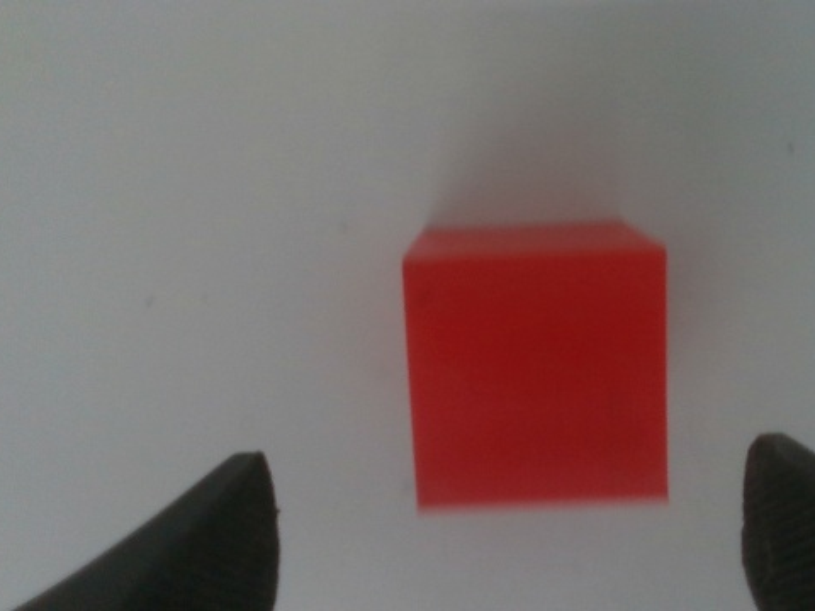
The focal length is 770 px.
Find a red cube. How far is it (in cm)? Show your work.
Pixel: (539, 369)
Opposite edges: (408, 370), (666, 359)
Apparent span = sqrt((666 - 408)**2 + (370 - 359)**2) = 258 px
Actual span ~ 4.9 cm
Distance = focal length * actual span / apparent span = 770 * 4.9 / 258 = 14.6 cm
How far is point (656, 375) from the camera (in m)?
0.15
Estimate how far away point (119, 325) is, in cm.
19.0
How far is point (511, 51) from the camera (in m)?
0.18
